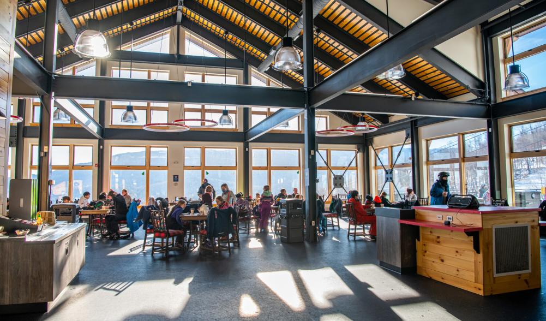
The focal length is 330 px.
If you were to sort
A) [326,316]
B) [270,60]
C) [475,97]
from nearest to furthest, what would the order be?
[326,316] → [475,97] → [270,60]

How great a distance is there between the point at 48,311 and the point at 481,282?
4.83m

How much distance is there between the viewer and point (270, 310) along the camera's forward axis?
3551 mm

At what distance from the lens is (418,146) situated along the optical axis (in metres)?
12.4

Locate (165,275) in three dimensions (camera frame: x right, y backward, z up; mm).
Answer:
(-1599, -4953, -1700)

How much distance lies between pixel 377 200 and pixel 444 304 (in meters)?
5.59

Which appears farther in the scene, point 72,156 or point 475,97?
point 72,156

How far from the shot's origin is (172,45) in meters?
14.1

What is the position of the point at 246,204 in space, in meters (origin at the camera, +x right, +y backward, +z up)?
(-0.74, -9.45, -1.26)

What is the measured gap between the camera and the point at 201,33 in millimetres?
14258

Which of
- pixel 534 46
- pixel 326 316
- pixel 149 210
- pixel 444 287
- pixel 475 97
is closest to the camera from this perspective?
pixel 326 316

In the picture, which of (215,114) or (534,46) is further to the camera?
(215,114)

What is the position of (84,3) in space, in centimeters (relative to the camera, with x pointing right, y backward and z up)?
(-537, -952, 448)

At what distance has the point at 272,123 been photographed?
10.4m

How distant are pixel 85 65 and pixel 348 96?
10.9 metres

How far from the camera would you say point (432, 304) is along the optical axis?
368 cm

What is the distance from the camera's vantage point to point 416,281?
4.49 metres

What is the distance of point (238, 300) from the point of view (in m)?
3.85

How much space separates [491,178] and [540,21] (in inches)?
164

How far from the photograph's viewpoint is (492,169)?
9.34 metres

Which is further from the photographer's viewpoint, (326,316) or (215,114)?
(215,114)

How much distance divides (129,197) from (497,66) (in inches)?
433

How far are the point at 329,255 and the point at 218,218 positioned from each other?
2.18 metres
